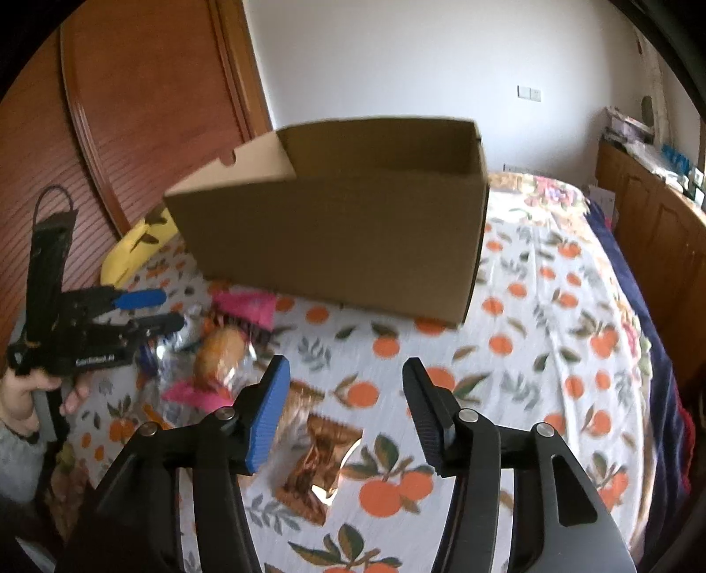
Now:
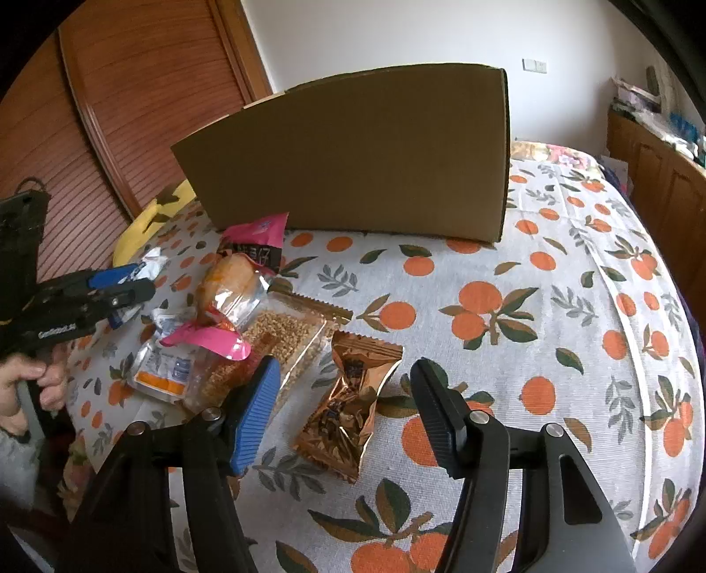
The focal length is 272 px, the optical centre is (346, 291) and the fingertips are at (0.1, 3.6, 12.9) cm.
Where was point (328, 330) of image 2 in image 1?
[304, 406]
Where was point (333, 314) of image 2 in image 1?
[309, 394]
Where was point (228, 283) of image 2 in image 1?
[226, 357]
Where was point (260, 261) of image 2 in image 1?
[251, 335]
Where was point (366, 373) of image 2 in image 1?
[333, 449]
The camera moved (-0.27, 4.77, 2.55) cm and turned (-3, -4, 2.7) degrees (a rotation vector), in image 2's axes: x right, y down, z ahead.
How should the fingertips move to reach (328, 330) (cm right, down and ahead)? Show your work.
In image 1: (304, 406)
Lens distortion: too large to triangulate
Estimated depth: about 14.7 cm
Right of the camera = (x - centre x) * depth / focal length = (328 - 346) * 14.7 / 272 = -1.0 cm
Down from the camera = (y - centre y) * depth / focal length = (330 - 291) * 14.7 / 272 = 2.1 cm
Offset = (right, down, depth) - fingertips = (-1.0, 2.1, 14.7) - (0.1, 3.6, 12.9) = (-1.1, -1.5, 1.8) cm
Between the fingers? no
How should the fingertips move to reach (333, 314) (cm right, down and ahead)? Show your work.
In image 1: (309, 394)
Lens distortion: too large to triangulate
Estimated depth: about 14.9 cm
Right of the camera = (x - centre x) * depth / focal length = (333 - 346) * 14.9 / 272 = -0.7 cm
Down from the camera = (y - centre y) * depth / focal length = (314 - 291) * 14.9 / 272 = 1.3 cm
Offset = (right, down, depth) - fingertips = (-0.7, 1.3, 14.9) - (0.1, 3.6, 12.9) = (-0.8, -2.3, 2.0) cm
Between the fingers? no
